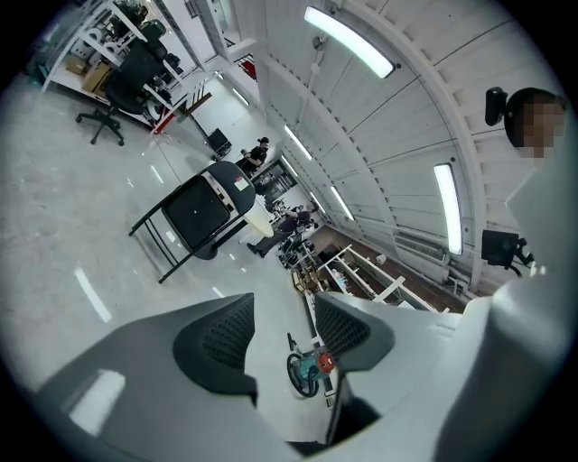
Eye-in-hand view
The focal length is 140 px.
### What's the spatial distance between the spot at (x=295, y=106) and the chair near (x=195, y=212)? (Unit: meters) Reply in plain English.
That's roughly 3.71 m.

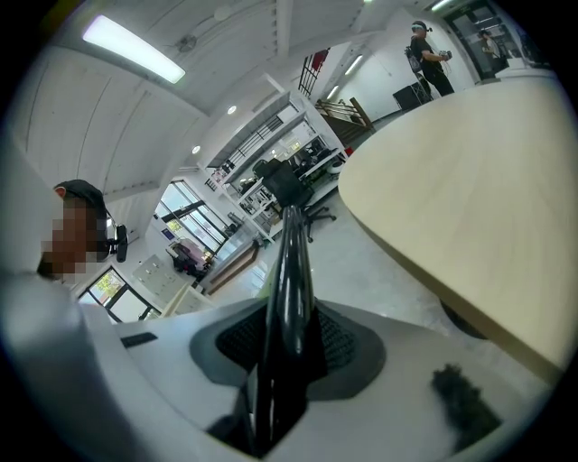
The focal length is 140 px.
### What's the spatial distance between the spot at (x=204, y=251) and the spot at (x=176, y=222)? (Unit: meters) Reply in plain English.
That's roughly 1.76 m.

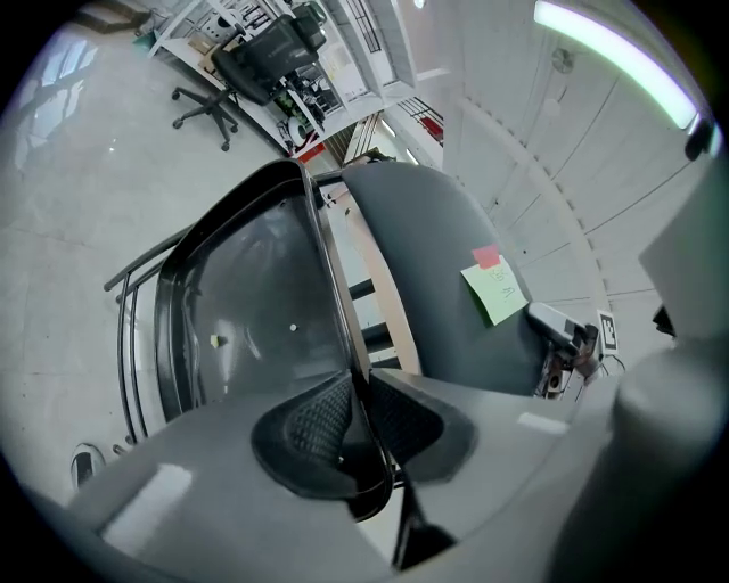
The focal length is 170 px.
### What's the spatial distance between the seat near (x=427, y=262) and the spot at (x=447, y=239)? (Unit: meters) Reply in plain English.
That's roughly 0.05 m.

